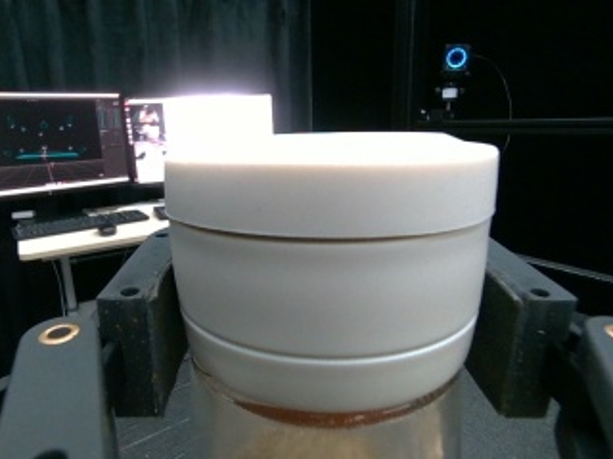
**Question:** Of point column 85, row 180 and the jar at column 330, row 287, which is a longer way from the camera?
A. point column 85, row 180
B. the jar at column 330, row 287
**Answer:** A

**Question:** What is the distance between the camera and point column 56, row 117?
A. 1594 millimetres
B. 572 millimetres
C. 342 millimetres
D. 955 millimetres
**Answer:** A

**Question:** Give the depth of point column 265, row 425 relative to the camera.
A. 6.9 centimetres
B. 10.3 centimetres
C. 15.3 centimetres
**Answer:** A

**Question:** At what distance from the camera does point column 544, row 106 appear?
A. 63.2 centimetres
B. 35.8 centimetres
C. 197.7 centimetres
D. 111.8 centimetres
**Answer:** D

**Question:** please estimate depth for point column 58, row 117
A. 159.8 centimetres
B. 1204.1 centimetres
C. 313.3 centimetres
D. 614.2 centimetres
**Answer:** A

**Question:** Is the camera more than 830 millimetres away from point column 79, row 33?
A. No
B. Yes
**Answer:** B

